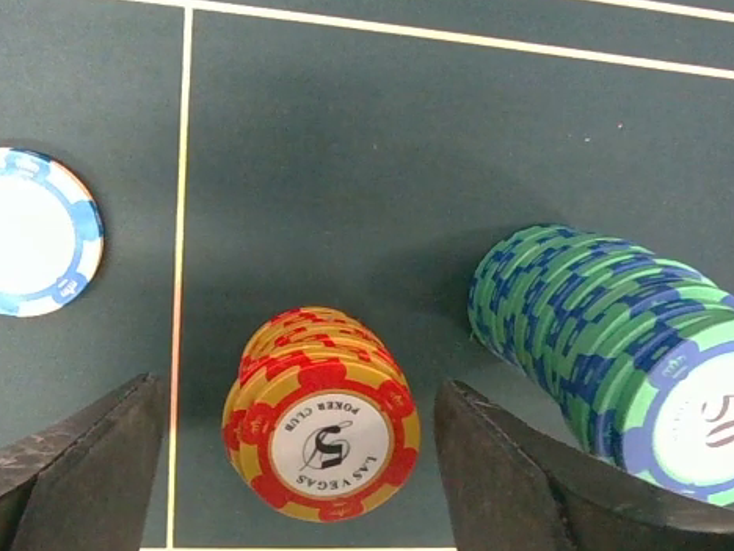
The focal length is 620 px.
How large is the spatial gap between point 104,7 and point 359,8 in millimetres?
58

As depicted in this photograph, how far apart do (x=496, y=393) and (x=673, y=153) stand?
8.1 cm

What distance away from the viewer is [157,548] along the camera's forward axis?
0.176 m

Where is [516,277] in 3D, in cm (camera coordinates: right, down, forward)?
(3.6, 0.1, 15.2)

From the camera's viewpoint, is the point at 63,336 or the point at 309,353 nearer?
the point at 309,353

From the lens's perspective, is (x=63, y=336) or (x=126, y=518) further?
(x=63, y=336)

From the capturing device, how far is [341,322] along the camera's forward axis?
15.4cm

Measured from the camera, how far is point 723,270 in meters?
0.189

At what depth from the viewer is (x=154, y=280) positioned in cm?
15.4

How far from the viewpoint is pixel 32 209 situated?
137mm

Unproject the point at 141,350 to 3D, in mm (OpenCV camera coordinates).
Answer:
(-60, 20, 159)

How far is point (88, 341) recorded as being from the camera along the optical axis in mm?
155

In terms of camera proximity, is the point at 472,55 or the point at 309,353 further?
the point at 472,55

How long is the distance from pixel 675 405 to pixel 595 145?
8.0 cm

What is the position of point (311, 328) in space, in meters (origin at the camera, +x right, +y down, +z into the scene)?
(-0.014, 0.013, 0.148)

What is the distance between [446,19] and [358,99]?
0.091ft

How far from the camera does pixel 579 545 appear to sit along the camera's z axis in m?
0.073

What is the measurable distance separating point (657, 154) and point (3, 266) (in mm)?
169

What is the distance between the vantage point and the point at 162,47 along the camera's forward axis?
0.140 metres

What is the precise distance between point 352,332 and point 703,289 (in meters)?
0.073

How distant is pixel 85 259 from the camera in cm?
14.3
